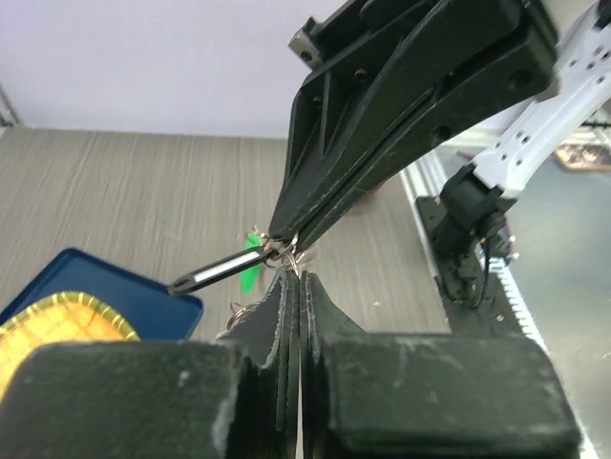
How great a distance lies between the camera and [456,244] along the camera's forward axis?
555mm

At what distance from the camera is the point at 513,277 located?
577 millimetres

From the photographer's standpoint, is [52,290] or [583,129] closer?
[52,290]

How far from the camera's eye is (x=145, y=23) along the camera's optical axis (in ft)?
1.932

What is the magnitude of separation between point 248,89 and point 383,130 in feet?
1.997

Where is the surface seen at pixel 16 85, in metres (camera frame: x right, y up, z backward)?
(-0.506, 0.254, -0.648)

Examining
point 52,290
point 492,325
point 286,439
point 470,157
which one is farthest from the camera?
point 470,157

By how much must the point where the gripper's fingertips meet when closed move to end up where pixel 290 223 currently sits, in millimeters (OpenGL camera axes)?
(-3, 22, -9)

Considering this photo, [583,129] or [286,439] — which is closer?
[286,439]

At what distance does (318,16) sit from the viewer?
60.6 cm

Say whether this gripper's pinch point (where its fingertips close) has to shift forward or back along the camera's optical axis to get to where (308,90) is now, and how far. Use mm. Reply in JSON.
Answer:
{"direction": "forward", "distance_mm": 34}

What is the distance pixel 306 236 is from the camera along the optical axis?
161mm

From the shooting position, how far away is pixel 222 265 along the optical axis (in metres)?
0.166

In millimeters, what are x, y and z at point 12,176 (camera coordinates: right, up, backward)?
(-467, 88, -590)

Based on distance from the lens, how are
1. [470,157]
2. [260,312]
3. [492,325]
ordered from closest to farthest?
[260,312] < [492,325] < [470,157]

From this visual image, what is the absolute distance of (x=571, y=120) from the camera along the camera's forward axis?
412 mm

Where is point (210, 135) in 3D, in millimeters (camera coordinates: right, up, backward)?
(-181, 181, -706)

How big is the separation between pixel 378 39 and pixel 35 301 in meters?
0.513

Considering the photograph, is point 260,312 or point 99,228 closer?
point 260,312

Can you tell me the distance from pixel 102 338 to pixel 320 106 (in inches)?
15.50

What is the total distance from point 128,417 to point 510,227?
715mm

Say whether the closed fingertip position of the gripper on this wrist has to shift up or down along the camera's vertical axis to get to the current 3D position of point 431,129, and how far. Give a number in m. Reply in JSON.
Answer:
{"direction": "up", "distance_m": 0.059}

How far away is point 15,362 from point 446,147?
0.773m

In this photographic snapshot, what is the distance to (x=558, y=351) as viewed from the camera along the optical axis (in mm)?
508

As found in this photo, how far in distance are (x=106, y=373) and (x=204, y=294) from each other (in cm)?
49.0

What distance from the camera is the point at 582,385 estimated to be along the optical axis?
18.94 inches

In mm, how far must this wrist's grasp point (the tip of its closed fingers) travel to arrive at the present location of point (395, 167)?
60
